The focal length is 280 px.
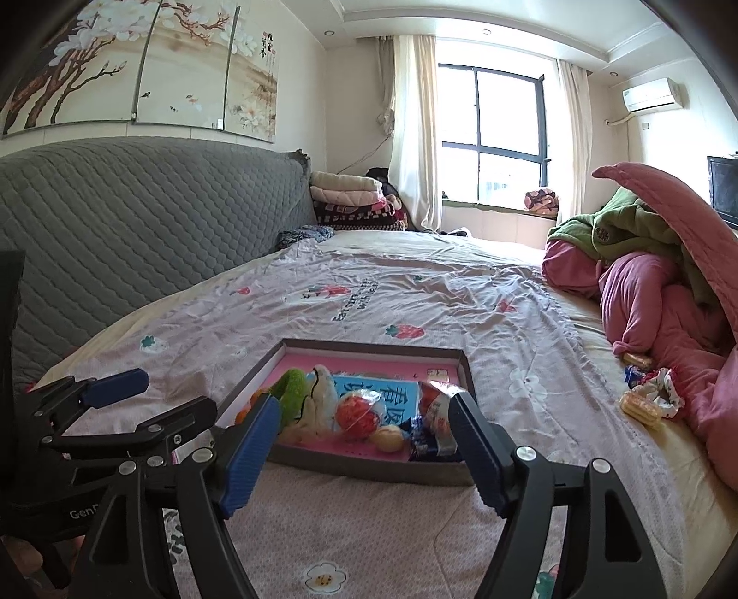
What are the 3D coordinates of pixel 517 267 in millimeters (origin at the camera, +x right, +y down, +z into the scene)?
(525, -193, 874)

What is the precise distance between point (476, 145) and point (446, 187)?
71.2cm

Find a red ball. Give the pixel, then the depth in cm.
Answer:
(355, 414), 27.6 cm

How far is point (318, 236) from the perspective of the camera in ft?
4.88

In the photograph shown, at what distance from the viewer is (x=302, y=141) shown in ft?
6.64

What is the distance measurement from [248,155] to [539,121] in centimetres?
345.5

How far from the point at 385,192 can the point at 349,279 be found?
1.54 meters

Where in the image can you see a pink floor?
[300,363]

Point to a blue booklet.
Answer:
(387, 396)

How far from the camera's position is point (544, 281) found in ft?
2.75

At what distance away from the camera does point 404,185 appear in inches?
95.85

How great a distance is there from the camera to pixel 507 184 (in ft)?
9.47

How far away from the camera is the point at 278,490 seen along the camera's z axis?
0.23 m

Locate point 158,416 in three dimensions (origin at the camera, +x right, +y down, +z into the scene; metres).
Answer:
(-0.102, 0.046, 0.106)

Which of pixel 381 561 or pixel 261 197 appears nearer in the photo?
pixel 381 561

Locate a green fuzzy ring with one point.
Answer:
[295, 391]

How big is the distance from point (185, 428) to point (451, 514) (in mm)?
225

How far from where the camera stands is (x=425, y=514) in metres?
0.21

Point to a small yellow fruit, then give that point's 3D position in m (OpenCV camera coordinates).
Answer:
(390, 437), at (0.024, 0.116, 0.268)

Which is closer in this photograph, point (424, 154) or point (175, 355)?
point (175, 355)

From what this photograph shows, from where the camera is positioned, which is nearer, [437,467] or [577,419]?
[437,467]

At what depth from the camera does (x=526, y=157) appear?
2.66 m
